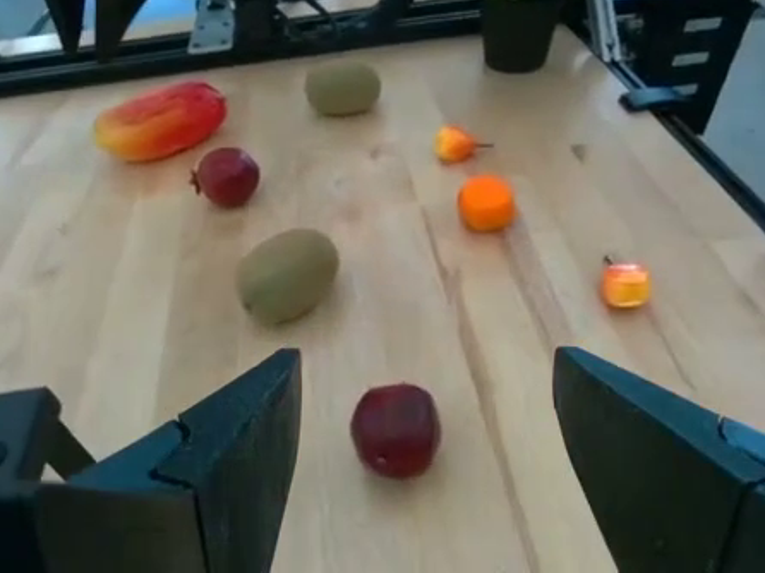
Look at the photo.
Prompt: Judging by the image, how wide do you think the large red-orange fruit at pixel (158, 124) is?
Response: 5.7 cm

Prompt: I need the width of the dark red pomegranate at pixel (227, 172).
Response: 4.6 cm

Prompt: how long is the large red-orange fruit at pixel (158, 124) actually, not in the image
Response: 11.6 cm

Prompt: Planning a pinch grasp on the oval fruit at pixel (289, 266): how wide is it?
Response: 6.8 cm

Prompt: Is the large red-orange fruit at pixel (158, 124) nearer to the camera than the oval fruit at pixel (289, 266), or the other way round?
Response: the oval fruit

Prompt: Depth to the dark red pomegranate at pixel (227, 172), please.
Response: 43.4 cm

